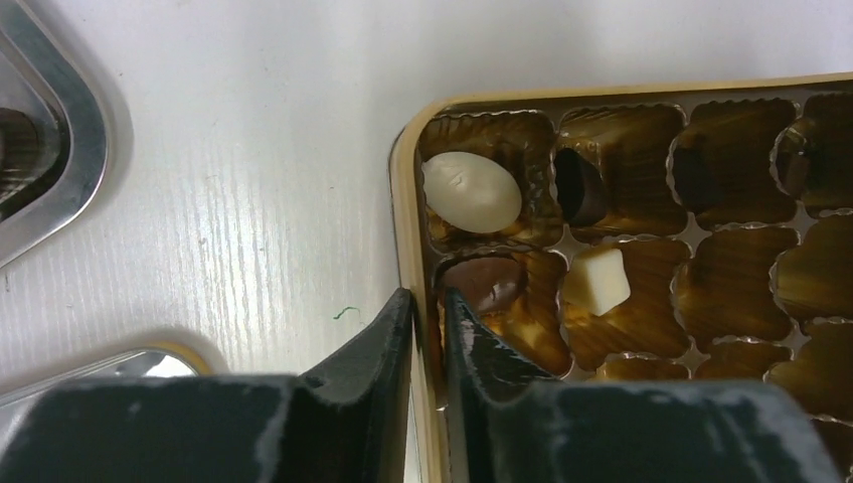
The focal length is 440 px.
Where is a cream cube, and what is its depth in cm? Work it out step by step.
Location: (596, 289)
Edges: (586, 251), (601, 314)
Size in pixels = sqrt((601 - 586)**2 + (314 - 251)**2) = 65 px
Physical size ~ 2.3 cm
Distance = focal length * physical size / size in pixels = 440 * 2.3 / 65 = 15.6 cm
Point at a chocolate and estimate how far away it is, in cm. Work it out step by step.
Location: (490, 277)
Edges: (478, 257), (487, 312)
Size in pixels = sqrt((487 - 478)**2 + (312 - 257)**2) = 56 px
Physical size ~ 2.0 cm
Distance = focal length * physical size / size in pixels = 440 * 2.0 / 56 = 15.7 cm
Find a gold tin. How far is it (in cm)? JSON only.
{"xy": [735, 311], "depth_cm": 16.6}
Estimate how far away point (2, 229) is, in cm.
14.7
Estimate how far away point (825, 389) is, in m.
0.154
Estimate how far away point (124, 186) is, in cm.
15.9
